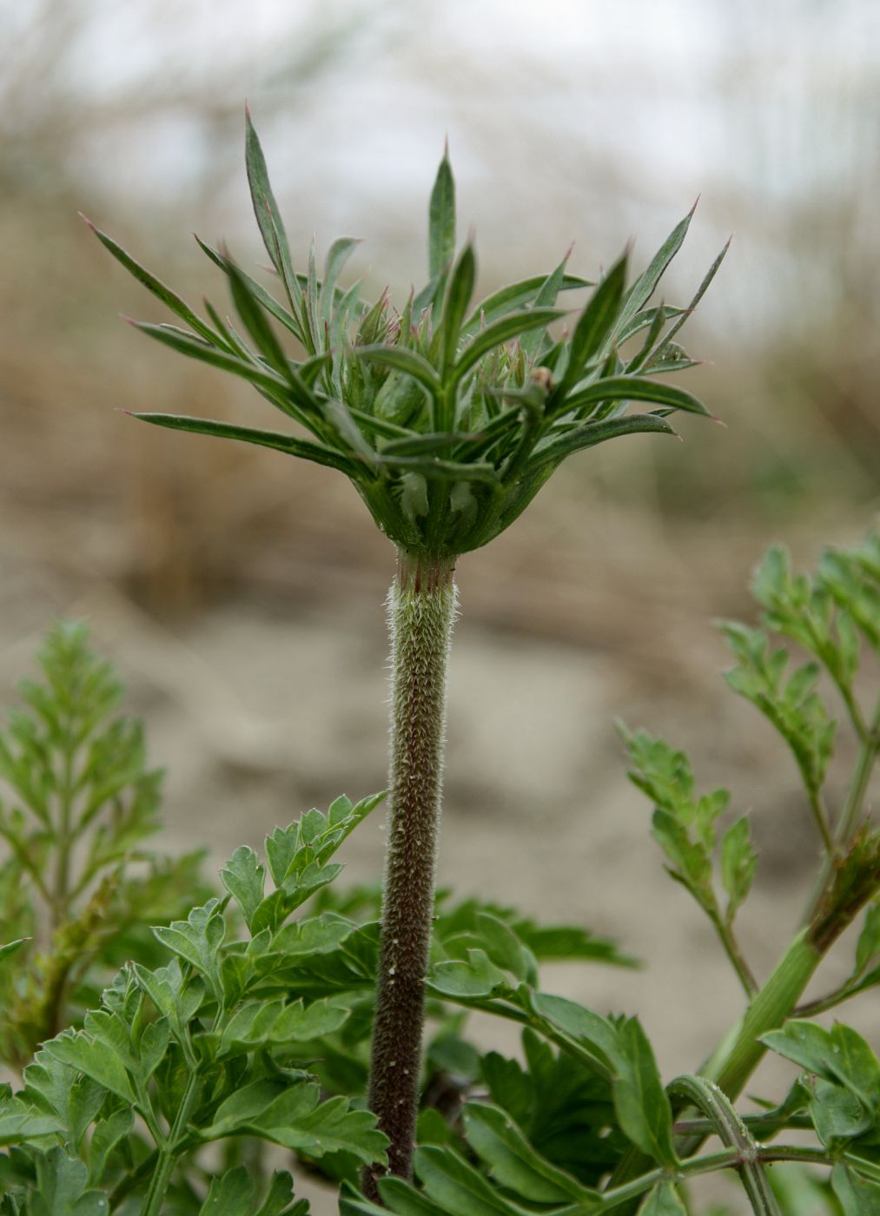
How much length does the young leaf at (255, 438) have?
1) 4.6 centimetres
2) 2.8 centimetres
2)
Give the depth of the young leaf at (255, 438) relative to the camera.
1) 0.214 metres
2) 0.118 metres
1)
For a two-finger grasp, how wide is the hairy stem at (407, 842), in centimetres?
0.6 centimetres
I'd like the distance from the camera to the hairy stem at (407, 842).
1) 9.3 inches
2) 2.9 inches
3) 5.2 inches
1)
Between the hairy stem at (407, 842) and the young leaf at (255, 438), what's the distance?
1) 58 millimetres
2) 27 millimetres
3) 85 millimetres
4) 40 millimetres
1)
